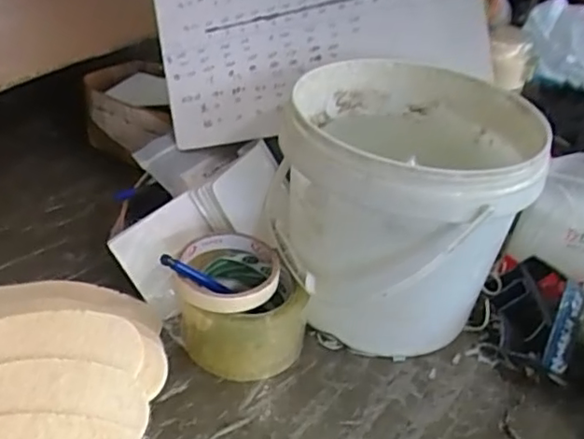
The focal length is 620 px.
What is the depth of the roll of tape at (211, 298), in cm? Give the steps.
Edges: (175, 275), (279, 274)
True span ≈ 8.6 cm
Span in the image = √((279 - 175)² + (275 - 274)²) = 104 px
Distance = focal length · true span / span in the image = 620 · 8.6 / 104 = 51.3 cm
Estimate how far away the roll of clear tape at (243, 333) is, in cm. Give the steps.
Edges: (180, 326), (305, 326)
True span ≈ 10.7 cm
Span in the image = 305 - 180 = 125 px
Distance = focal length · true span / span in the image = 620 · 10.7 / 125 = 53.1 cm
